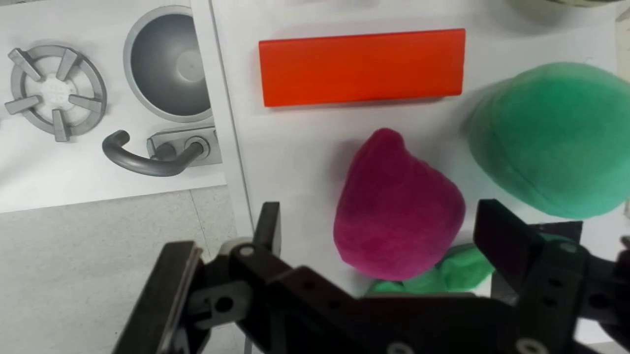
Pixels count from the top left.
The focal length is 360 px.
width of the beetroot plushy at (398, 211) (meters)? Probably around 0.055 meters.
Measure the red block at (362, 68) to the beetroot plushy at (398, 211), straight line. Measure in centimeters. Straight line: 6.6 centimeters.
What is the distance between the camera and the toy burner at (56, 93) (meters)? The camera is 0.525 meters from the toy burner at (56, 93).
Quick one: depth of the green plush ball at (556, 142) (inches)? Estimated at 5.3 inches.
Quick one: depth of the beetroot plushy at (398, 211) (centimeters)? It's roughly 15.5 centimeters from the lens.
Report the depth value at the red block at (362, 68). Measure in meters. Maybe 0.164 meters.
